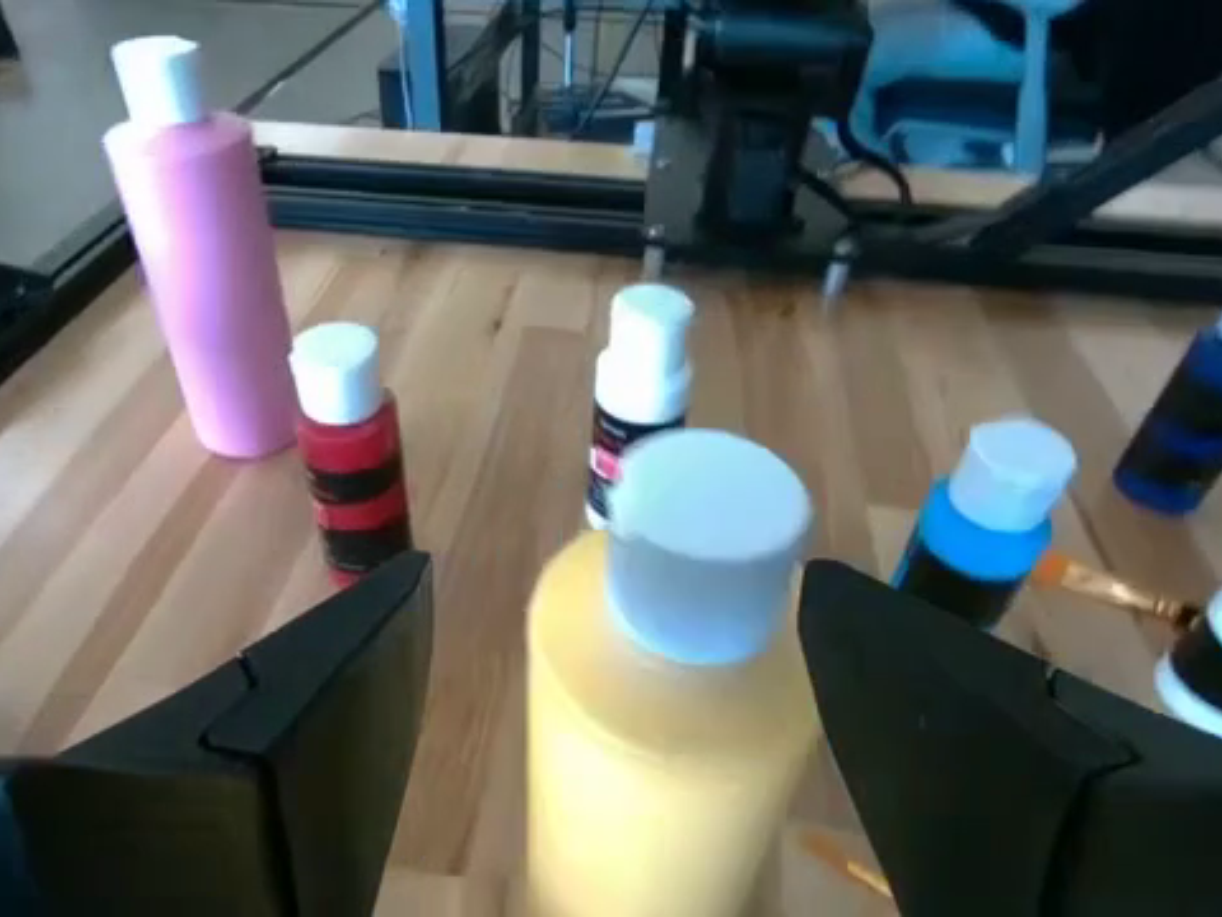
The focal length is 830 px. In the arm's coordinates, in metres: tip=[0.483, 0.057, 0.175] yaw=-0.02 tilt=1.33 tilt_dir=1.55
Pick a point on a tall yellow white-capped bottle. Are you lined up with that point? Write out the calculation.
Tall yellow white-capped bottle: at (658, 650)
Where the gripper would land if lowered vertically: (622, 632)
Offset right in the image ~ 0.006 m
Offset up in the image ~ 0.003 m
Image right, in the arm's axes = (cos(yaw), sin(yaw)) = (cos(-0.02), sin(-0.02)) = (1.000, -0.020)
Image up, in the arm's axes = (-sin(yaw), cos(yaw)) = (0.020, 1.000)
Move = offset right * image right + offset up * image up = 0.006 * (1.000, -0.020) + 0.003 * (0.020, 1.000) = (0.006, 0.003) m
Target = tip + move = (0.483, 0.057) + (0.006, 0.003) = (0.489, 0.060) m
Distance to move = sqrt(0.006**2 + 0.003**2) = 0.007 m
Lined up (within 0.02 m)? 0.007 < 0.02, so yes
